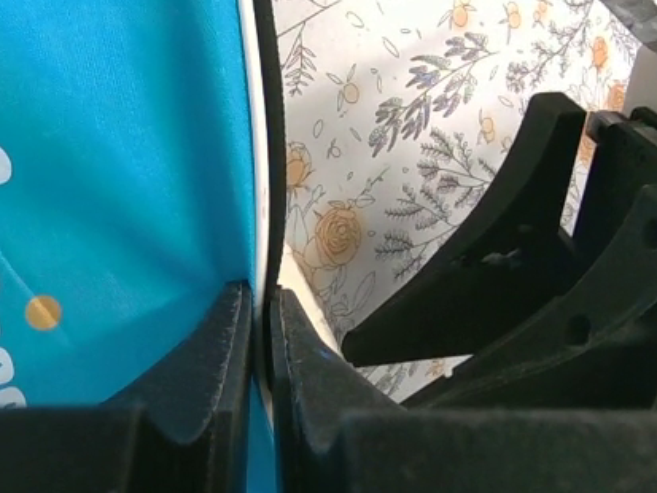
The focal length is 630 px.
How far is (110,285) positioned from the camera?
0.140 meters

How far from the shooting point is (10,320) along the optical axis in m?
0.138

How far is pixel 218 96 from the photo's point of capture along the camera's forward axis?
128mm

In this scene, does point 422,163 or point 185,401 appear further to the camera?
point 422,163

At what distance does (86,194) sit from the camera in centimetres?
13.4

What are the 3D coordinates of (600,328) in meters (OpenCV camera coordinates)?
(0.071, 0.021, 0.170)

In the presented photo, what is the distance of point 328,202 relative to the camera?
278mm

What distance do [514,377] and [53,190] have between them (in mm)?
136

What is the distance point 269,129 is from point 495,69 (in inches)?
9.93

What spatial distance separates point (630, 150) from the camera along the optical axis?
19.0cm

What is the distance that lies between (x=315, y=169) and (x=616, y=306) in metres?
0.140

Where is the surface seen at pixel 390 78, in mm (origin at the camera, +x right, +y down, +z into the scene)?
(29, -80, 298)

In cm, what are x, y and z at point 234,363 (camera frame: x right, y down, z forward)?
(-1.5, 1.8, 9.8)

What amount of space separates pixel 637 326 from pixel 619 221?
0.123 ft

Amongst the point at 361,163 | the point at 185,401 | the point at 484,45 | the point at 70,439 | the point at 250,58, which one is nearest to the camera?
the point at 70,439

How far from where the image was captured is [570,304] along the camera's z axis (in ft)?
0.592

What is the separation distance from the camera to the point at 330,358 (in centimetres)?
10.0

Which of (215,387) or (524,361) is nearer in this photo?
(215,387)

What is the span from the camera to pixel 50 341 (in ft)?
0.461

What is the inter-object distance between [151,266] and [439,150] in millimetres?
214

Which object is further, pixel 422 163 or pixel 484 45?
pixel 484 45

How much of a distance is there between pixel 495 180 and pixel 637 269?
7.0cm

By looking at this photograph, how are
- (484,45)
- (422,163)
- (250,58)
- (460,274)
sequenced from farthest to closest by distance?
(484,45) → (422,163) → (460,274) → (250,58)
